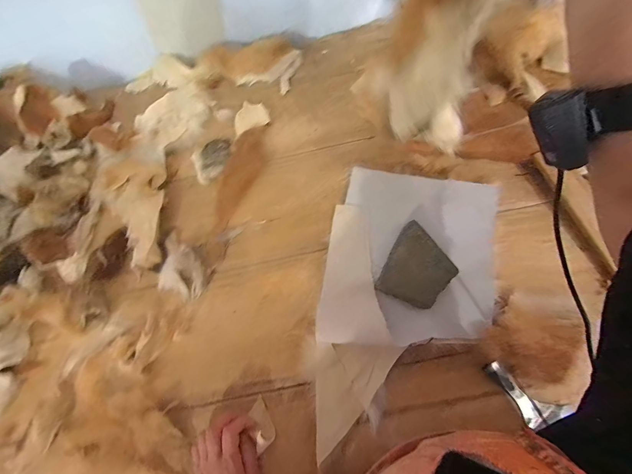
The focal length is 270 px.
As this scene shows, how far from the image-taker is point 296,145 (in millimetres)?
583

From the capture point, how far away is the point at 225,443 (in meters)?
0.387

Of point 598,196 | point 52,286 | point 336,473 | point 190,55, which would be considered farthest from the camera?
point 190,55

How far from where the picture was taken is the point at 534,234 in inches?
18.35

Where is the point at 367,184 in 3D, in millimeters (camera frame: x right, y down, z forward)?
(99, -100, 521)

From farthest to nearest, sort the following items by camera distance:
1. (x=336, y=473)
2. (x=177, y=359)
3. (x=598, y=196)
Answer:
(x=177, y=359), (x=336, y=473), (x=598, y=196)

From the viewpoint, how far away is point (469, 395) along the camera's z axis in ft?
1.360

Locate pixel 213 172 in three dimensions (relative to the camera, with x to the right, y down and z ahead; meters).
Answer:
(-0.207, -0.130, 0.548)

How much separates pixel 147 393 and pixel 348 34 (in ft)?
2.771

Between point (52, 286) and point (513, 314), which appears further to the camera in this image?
point (52, 286)

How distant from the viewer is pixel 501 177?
19.89 inches

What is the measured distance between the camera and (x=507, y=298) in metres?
0.439

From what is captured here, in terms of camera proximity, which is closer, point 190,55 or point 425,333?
point 425,333

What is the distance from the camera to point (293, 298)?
48.7cm

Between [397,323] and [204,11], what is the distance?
74.3 centimetres

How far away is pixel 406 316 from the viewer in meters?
0.446

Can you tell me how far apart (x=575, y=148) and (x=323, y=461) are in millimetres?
496

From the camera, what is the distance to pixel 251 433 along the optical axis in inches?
16.19

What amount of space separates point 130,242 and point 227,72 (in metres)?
0.442

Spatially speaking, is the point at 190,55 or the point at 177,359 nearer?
the point at 177,359

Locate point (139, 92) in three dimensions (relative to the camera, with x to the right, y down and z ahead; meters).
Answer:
(-0.444, -0.363, 0.685)

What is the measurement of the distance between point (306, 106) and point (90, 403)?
682 millimetres

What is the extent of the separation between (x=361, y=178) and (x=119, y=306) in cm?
51.1
